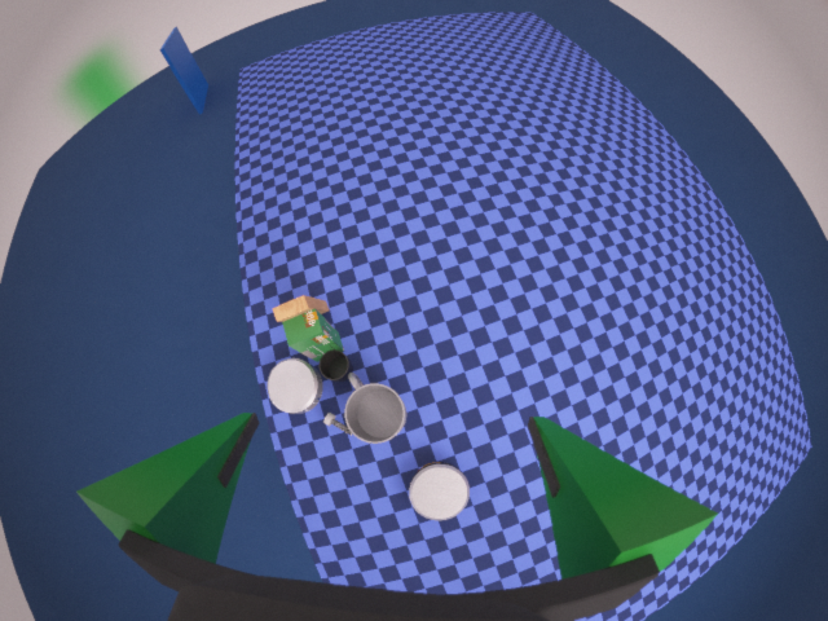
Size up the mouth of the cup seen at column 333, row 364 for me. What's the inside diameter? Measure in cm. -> 4.2
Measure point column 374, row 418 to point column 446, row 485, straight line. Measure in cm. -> 14.7
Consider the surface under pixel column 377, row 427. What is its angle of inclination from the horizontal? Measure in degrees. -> 1
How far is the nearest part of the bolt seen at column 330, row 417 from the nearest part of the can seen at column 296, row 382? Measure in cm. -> 2.6
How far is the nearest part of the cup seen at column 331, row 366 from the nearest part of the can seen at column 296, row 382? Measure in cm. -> 1.1
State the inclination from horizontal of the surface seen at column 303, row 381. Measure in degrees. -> 0
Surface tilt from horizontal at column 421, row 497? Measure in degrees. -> 1
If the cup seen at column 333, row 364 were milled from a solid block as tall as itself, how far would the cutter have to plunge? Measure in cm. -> 3.5
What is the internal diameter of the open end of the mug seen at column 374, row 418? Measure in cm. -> 7.6
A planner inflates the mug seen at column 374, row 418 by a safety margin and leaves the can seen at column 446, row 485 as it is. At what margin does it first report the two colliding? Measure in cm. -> 6.2
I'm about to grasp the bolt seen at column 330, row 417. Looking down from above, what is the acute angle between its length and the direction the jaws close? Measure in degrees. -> 29
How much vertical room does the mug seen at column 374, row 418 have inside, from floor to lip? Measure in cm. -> 6.3
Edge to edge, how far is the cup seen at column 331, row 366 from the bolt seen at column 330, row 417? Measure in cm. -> 4.9
